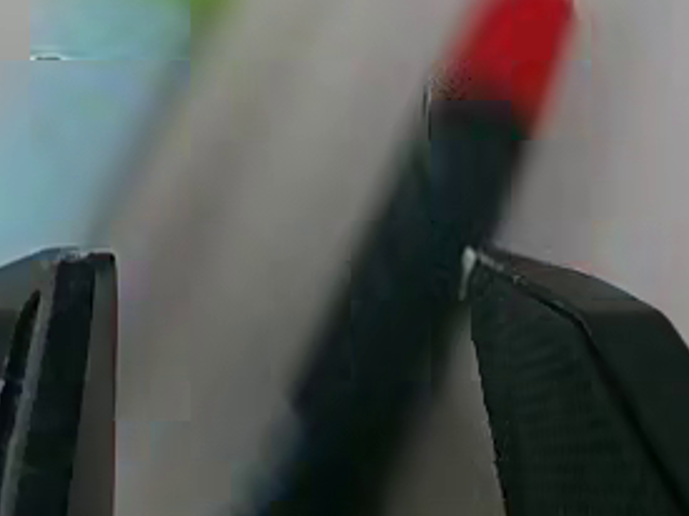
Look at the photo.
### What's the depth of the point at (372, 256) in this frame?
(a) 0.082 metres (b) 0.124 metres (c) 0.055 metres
b

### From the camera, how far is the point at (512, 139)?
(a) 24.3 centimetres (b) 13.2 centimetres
b

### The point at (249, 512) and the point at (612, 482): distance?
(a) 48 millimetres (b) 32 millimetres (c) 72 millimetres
a

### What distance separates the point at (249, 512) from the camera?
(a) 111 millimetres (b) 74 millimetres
a

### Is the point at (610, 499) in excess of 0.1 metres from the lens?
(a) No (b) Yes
a

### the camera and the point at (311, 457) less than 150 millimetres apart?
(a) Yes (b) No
a

